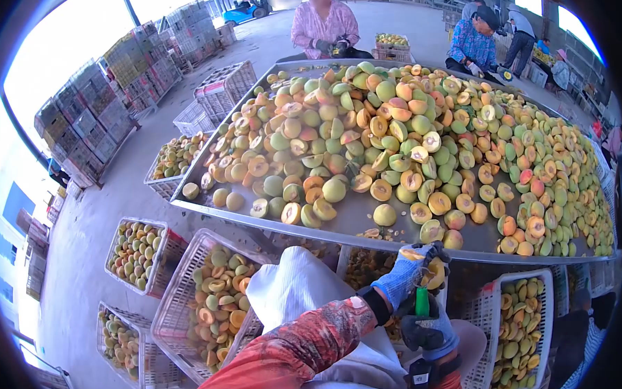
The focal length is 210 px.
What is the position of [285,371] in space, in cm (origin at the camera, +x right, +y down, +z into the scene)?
(-2.8, 19.7, 17.5)

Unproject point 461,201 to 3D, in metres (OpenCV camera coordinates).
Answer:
(0.421, 0.015, 0.487)

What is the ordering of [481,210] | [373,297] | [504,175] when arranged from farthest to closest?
[504,175], [481,210], [373,297]

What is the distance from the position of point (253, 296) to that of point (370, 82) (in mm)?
708

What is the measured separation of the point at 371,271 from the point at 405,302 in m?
0.490

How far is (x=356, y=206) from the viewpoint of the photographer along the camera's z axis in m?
0.603

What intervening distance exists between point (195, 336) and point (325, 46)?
69.56 inches

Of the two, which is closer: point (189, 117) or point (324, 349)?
point (324, 349)

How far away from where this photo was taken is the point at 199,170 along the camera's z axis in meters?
0.766

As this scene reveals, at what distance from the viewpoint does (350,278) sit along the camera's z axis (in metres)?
0.722

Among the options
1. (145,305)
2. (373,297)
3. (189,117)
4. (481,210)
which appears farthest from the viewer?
(189,117)

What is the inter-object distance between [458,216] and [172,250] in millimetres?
1123

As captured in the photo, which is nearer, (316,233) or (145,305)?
(316,233)

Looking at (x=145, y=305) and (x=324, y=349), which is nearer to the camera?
(x=324, y=349)

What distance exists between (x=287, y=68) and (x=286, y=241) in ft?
3.421

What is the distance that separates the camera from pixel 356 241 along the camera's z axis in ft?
1.554

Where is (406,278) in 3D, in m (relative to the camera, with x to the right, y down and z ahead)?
(0.142, 0.123, 0.275)

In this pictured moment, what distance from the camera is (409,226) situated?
52.1cm

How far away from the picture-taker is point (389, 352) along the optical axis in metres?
0.391

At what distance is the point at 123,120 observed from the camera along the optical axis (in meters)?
2.186

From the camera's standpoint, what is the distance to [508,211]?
48.3 cm

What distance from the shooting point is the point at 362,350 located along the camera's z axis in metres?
0.358

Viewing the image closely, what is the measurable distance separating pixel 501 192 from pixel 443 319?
49.7 centimetres
